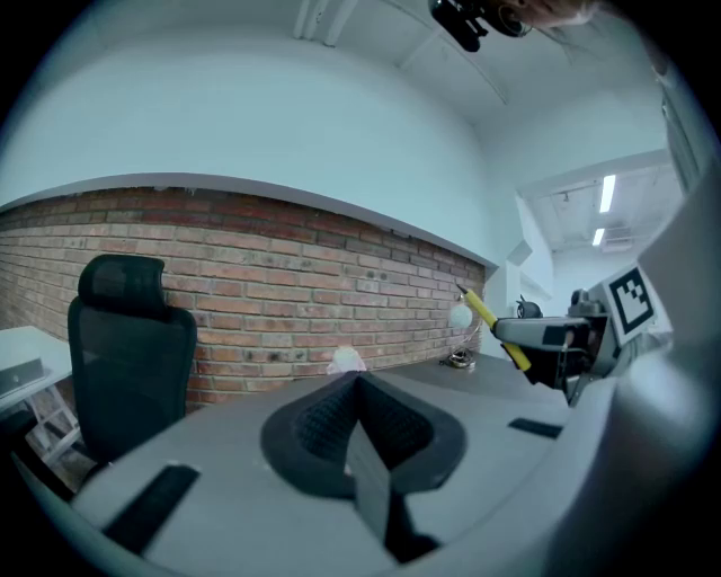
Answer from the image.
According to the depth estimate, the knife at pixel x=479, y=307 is 18.3 centimetres from the camera.
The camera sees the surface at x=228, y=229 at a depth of 49.6 centimetres.
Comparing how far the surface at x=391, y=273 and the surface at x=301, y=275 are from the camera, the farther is the surface at x=391, y=273.
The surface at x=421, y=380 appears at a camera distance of 64.7 centimetres.
